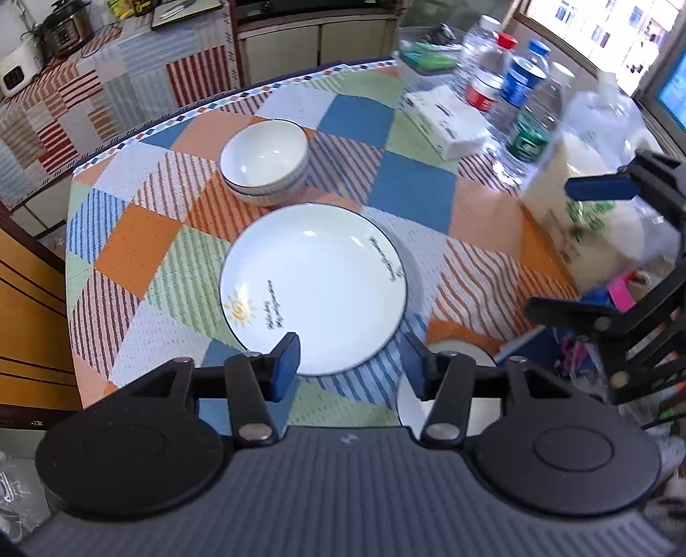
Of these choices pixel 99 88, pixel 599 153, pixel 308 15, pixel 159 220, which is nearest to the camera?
pixel 599 153

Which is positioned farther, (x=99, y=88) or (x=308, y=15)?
(x=308, y=15)

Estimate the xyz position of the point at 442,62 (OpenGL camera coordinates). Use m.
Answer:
(0.178, 0.379, -0.497)

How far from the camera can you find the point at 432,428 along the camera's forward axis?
0.204 ft

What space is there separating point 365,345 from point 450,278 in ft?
0.51

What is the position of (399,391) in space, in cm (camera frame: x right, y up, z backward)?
(4.9, -12.2, -28.8)

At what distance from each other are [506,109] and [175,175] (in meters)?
0.53

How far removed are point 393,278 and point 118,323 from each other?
1.197ft

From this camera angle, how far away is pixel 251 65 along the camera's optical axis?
107.8cm

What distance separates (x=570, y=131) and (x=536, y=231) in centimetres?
16.9

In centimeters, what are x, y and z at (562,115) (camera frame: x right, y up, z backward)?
(30.1, 20.9, -33.8)

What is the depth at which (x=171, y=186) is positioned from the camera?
0.44 meters

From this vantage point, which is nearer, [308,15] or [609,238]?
[609,238]

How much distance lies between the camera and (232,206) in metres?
0.43

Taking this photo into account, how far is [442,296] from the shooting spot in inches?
15.41

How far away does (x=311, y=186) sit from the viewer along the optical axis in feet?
1.48

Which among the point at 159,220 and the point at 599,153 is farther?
the point at 159,220

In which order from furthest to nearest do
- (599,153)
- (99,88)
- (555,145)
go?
(99,88), (555,145), (599,153)

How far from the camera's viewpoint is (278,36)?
101.4 cm

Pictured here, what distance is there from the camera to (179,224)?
0.41 metres

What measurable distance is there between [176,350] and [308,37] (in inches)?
50.14

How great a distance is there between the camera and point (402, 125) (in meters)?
0.52

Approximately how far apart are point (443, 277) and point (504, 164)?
0.22 m
